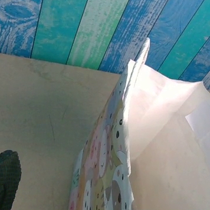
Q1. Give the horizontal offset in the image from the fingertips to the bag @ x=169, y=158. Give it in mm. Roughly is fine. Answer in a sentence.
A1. Lining my fingers up with the bag @ x=169, y=158 takes a sideways move of 69 mm to the right.

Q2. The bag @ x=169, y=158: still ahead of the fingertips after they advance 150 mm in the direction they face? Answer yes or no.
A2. Yes.

